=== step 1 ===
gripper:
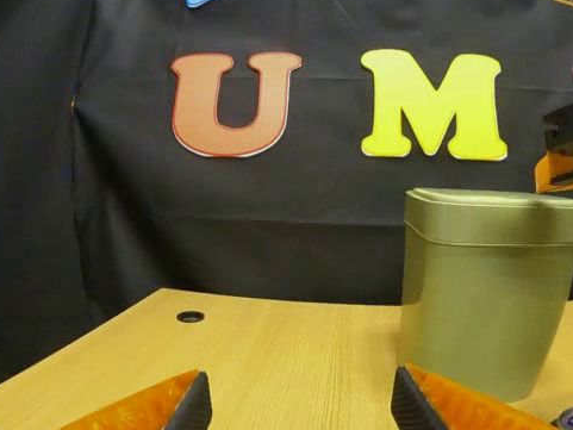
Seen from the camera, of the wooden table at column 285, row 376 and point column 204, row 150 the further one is point column 204, row 150.
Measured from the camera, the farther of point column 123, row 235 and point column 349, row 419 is point column 123, row 235.
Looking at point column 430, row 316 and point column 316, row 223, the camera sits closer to point column 430, row 316.
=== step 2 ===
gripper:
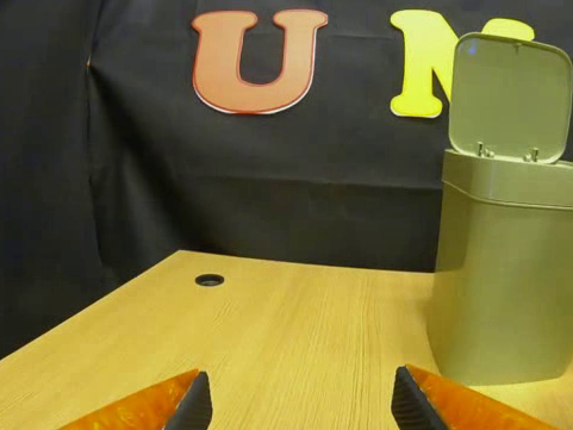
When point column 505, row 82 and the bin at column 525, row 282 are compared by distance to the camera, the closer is the bin at column 525, row 282.
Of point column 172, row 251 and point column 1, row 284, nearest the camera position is point column 1, row 284.
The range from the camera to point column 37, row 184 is 70.4 cm.
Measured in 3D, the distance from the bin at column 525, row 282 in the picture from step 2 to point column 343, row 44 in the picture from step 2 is 66.2 cm.
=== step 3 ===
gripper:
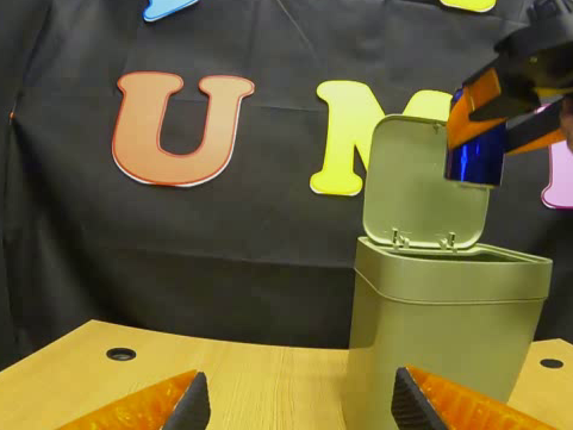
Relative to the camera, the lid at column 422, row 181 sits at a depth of 48.1 cm.
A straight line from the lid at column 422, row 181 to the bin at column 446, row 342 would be 25.9 cm long.
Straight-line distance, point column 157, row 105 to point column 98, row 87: 16.1 cm.
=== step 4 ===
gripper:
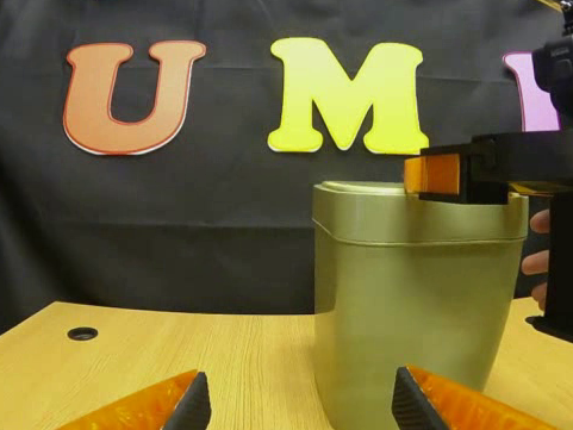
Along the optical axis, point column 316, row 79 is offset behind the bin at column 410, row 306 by 47.7 cm.
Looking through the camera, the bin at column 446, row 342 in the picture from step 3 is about 29.8 cm away.
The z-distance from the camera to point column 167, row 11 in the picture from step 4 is 71.1 cm.
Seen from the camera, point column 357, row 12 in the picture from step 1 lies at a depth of 79.8 cm.
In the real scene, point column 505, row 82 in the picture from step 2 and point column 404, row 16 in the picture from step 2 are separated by 41.6 cm, point to point.
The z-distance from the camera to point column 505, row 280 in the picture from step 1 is 32.5 cm.
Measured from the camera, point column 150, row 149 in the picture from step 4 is 70.4 cm away.
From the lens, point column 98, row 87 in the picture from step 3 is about 74.6 cm away.
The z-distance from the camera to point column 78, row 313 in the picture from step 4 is 59.6 cm.
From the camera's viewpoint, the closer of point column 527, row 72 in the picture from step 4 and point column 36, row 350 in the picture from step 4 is point column 36, row 350 in the picture from step 4.
